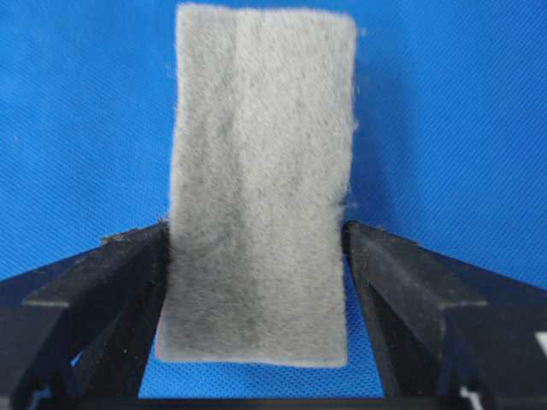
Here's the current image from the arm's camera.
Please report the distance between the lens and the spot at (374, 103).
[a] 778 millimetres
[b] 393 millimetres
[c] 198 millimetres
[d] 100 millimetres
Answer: [c]
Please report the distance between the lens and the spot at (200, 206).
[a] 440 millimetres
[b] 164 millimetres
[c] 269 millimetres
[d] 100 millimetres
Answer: [b]
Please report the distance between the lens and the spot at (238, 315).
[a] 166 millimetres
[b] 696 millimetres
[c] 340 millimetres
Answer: [a]
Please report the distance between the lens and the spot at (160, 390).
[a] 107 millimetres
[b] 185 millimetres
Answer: [b]
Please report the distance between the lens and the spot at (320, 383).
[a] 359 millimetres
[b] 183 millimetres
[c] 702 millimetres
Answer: [b]
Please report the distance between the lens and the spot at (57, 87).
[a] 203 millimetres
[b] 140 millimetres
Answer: [a]
